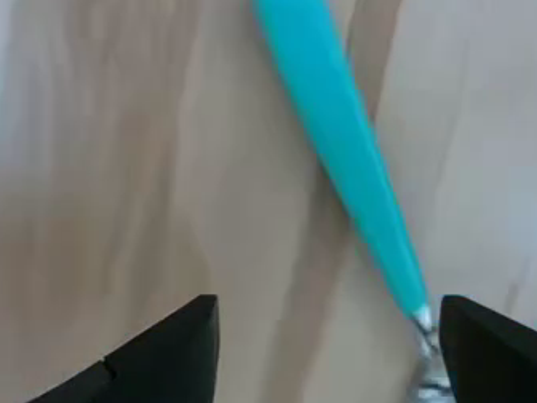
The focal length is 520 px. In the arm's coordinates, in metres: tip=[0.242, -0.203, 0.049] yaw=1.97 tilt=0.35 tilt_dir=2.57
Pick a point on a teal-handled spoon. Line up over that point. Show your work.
Teal-handled spoon: at (350, 160)
Where the gripper would land: (266, 264)
Gap right in the picture ~ 0.022 m
Gap up in the picture ~ 0.032 m
Picture right, in the arm's axes = (cos(yaw), sin(yaw)) = (cos(1.97), sin(1.97)) = (-0.389, 0.921)
Picture up, in the arm's axes = (-sin(yaw), cos(yaw)) = (-0.921, -0.389)
Move = gap right * picture right + gap up * picture up = 0.022 * (-0.389, 0.921) + 0.032 * (-0.921, -0.389) = (-0.038, 0.008) m
Target = tip + move = (0.242, -0.203) + (-0.038, 0.008) = (0.204, -0.195) m
Distance to move = sqrt((-0.038)**2 + 0.008**2) = 0.039 m
Already lined up (within 0.02 m)? 0.039 >= 0.02, so no
